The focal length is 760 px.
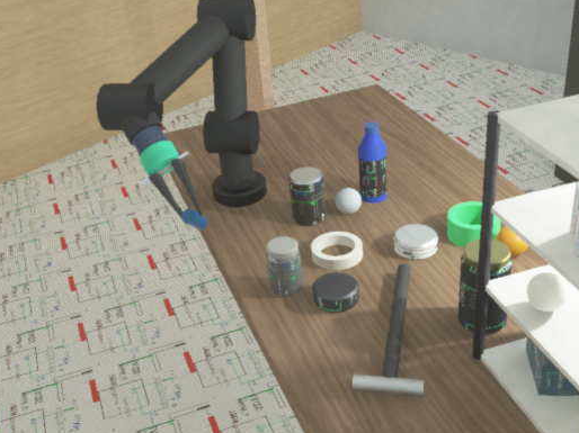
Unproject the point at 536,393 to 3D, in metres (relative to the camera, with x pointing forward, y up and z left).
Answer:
(1.164, -0.270, -0.377)

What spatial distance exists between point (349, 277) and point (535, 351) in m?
0.371

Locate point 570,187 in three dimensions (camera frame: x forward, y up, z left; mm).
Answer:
(1124, 43, -411)

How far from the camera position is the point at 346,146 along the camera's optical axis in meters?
1.948

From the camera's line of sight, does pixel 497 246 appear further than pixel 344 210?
No

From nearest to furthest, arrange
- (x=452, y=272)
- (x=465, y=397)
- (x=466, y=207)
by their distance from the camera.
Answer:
1. (x=465, y=397)
2. (x=452, y=272)
3. (x=466, y=207)

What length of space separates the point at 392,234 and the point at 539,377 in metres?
0.507

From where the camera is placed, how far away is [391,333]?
1285mm

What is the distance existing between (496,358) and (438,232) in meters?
0.397

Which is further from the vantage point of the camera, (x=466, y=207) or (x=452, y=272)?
(x=466, y=207)

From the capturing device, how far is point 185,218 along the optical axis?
4.695 feet

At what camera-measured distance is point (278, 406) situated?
2.277 meters

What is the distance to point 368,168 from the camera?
1.654 metres

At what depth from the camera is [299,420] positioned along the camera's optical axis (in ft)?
3.901

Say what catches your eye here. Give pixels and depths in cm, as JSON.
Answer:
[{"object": "hammer", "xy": [393, 350], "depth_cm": 124.7}, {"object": "ball", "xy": [546, 291], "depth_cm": 107.5}, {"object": "can", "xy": [336, 292], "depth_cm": 137.4}]

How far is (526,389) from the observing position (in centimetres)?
117.2

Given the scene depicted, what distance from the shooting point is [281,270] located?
1396mm

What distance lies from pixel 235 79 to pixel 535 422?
926 mm
